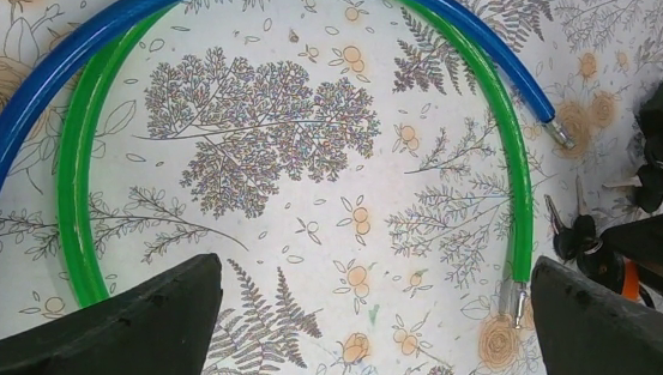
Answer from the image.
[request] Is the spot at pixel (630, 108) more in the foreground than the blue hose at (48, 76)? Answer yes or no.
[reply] No
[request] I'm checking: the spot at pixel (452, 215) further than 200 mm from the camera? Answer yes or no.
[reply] Yes
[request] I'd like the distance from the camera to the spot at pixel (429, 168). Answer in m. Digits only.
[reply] 0.333
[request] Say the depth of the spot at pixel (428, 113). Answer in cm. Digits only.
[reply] 33.2
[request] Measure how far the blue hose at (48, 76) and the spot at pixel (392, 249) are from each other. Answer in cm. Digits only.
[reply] 20.2
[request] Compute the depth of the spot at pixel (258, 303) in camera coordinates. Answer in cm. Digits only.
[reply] 28.6
